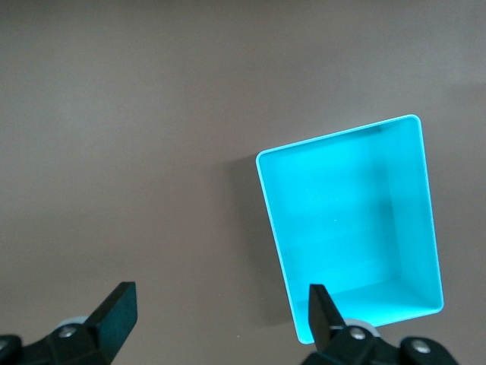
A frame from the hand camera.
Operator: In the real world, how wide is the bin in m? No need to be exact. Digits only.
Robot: 0.26
